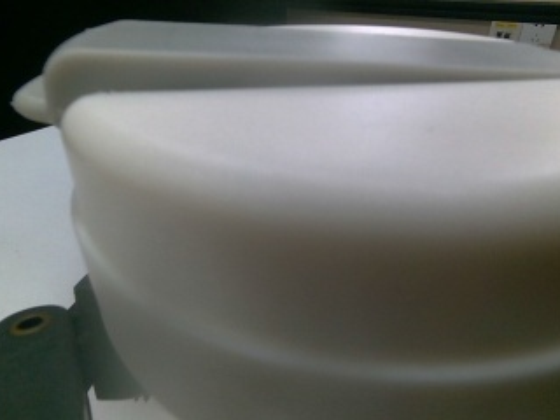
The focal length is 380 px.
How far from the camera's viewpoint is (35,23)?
796 millimetres

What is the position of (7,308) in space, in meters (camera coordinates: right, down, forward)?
(-0.147, 0.053, 0.209)

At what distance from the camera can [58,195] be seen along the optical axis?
312 millimetres

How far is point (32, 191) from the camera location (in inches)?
12.53

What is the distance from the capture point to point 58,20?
2.696 feet

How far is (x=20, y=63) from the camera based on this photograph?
796 millimetres

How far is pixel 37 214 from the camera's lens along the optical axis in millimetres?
289

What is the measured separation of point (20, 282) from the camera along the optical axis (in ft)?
0.74

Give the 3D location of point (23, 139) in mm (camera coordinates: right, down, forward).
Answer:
(-278, -77, 420)

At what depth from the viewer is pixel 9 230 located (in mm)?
272

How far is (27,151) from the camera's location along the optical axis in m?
0.39
